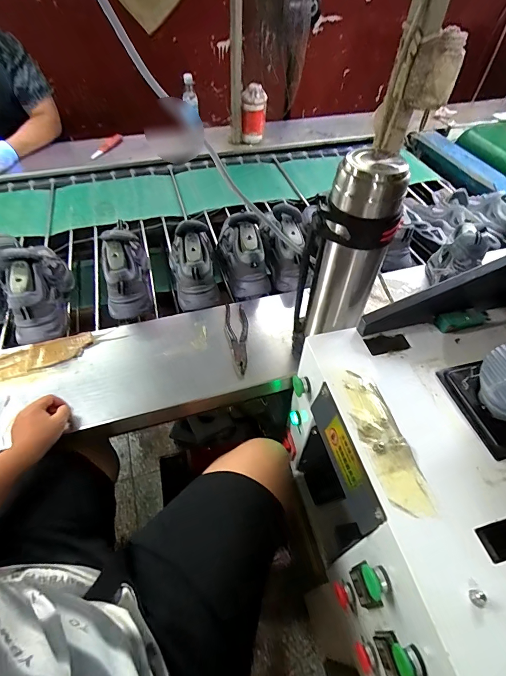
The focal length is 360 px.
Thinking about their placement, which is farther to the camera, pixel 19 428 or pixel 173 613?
pixel 19 428

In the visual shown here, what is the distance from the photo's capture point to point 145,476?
1355 mm

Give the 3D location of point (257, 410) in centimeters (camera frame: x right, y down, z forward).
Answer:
(1.9, 28.7, 141.8)

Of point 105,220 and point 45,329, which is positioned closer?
point 45,329

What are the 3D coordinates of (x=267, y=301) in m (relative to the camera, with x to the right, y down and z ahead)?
(0.037, -0.094, 0.912)

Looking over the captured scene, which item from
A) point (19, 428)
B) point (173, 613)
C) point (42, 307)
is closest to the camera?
point (173, 613)

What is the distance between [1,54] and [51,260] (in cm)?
82.0

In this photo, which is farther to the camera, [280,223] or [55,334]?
[280,223]

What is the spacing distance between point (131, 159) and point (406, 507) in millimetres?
1420

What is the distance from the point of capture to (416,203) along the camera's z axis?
1.174 metres

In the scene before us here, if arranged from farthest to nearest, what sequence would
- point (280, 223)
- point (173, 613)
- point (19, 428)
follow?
1. point (280, 223)
2. point (19, 428)
3. point (173, 613)

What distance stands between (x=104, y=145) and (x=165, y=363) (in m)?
1.143

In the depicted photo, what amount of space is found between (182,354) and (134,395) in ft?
0.441

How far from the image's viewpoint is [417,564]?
0.413 m

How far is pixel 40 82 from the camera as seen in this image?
127.2cm

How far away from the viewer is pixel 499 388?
1.545 feet

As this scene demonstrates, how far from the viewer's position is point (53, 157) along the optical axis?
4.601 feet

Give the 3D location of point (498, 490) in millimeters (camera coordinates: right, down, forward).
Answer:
(321, 199, 466)

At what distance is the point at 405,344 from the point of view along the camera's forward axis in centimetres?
64.7

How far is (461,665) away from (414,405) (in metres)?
0.296

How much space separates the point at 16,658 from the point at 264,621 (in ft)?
3.558

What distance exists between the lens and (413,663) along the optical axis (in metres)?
0.419

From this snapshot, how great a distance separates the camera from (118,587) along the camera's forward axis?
47.2 centimetres
